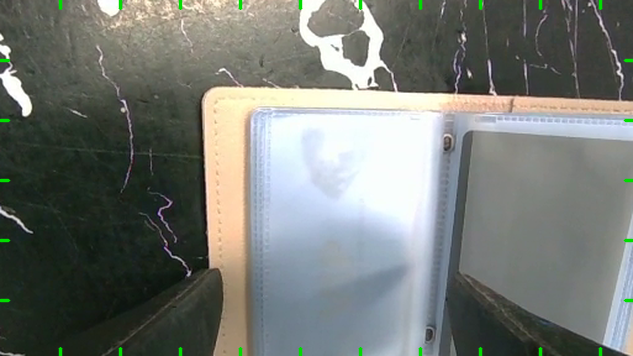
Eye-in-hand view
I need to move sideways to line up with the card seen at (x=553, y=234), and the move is 71 millimetres right.
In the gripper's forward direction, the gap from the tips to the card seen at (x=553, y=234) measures 16 millimetres.
